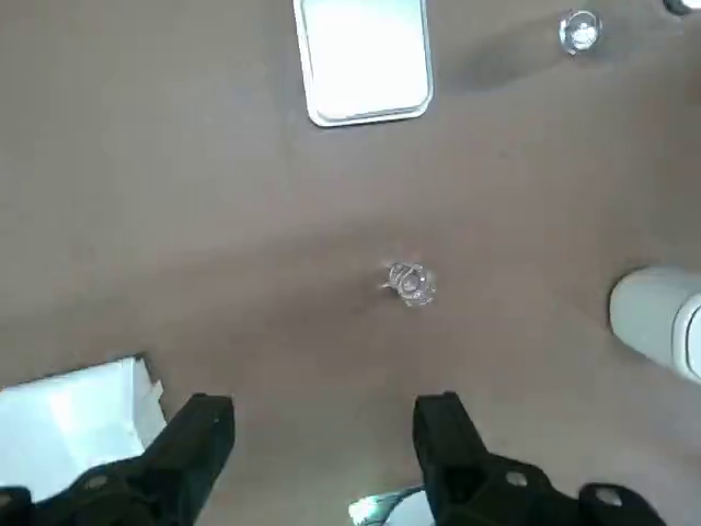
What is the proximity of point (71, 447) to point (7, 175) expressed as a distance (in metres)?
0.35

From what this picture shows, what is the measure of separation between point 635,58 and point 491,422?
570 millimetres

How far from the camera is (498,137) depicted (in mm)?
570

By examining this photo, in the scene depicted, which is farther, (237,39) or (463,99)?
(463,99)

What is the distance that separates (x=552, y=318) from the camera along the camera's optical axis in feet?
2.13

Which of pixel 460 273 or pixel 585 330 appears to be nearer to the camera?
pixel 460 273

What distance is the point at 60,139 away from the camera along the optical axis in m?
0.48

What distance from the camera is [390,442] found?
650mm

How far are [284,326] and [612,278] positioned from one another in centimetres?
50.7

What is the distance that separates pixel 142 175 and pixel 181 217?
0.211 feet

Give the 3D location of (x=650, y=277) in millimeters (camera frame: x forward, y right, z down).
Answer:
(611, 431, 15)

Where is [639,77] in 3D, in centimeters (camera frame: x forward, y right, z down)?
(58.6, 39.8, -26.6)

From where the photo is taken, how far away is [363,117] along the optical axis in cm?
51.2

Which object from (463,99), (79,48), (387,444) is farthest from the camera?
(387,444)

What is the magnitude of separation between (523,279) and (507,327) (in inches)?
2.96

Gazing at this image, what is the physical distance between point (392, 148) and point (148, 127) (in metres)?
0.30

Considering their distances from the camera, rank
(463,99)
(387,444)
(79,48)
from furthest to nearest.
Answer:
(387,444) > (463,99) > (79,48)

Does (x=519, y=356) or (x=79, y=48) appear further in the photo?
(x=519, y=356)

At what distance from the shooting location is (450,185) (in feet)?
1.88

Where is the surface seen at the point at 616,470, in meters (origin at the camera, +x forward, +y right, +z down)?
(0.748, 0.467, 0.362)

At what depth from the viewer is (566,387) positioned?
68.6 cm

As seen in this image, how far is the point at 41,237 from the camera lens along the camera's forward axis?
1.635 feet

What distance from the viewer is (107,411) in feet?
1.80
